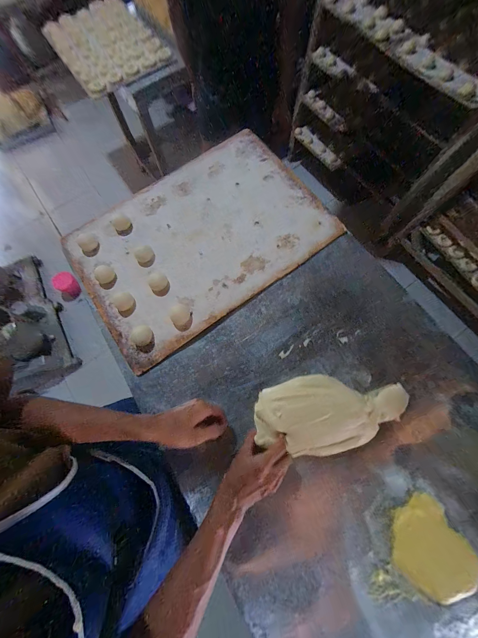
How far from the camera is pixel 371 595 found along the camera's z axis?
38.3 centimetres

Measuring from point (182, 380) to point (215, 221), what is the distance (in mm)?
404

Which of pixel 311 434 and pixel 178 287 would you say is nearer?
pixel 311 434

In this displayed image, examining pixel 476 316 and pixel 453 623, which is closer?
pixel 453 623

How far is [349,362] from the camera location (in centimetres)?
49.8

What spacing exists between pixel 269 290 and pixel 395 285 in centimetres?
29.4

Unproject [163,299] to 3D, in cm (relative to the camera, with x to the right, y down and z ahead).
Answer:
(-17.6, -4.5, 53.5)

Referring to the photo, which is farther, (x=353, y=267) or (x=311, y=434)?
(x=353, y=267)

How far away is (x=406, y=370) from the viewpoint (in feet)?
1.569

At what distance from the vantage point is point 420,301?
0.526 meters

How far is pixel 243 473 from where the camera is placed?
1.268ft

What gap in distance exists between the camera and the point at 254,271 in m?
0.548

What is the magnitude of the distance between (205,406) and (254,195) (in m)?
0.523

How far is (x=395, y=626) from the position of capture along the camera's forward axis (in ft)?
1.213

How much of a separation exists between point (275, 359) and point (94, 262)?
0.501 m

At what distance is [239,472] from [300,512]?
15.3cm

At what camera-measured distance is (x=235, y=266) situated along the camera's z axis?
0.551 meters

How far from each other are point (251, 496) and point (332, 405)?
209 mm

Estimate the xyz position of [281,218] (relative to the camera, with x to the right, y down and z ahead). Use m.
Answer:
(0.107, -0.252, 0.579)

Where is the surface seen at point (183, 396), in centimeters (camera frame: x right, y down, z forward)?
(-11.8, 16.4, 48.8)

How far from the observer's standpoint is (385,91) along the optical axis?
44.5 centimetres
